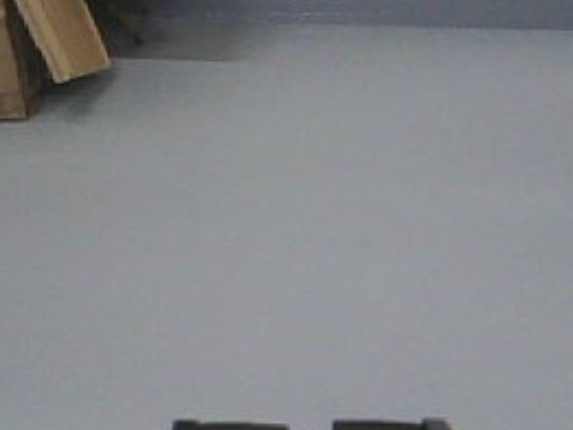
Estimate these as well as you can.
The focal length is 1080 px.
### Compared with the spot at pixel [128, 91], is the spot at pixel [477, 378] farther from the camera? Format: JSON
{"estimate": false}

### Compared with the spot at pixel [490, 424], is the spot at pixel [484, 117] farther from the camera? Format: JSON
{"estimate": true}

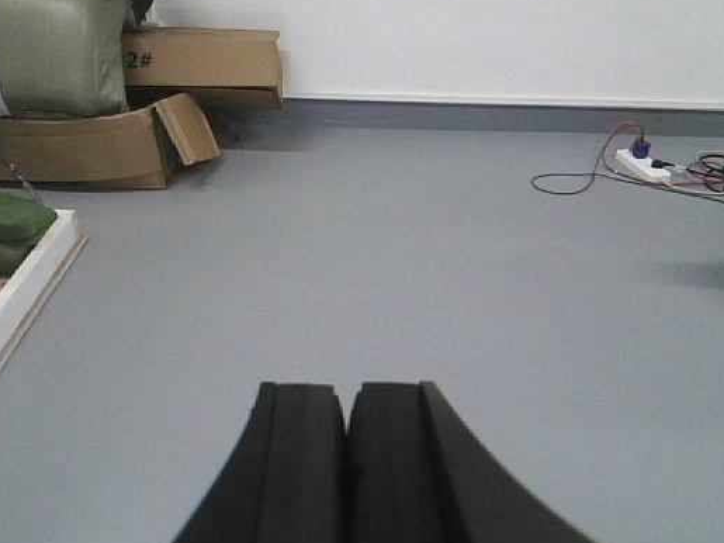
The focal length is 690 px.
### Compared with the spot at pixel [398, 172], is the spot at pixel [93, 90] farther from the camera? Format: JSON
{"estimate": false}

### Compared with the spot at pixel [432, 177], is the spot at pixel [668, 352] farther from the camera? Format: JSON
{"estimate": false}

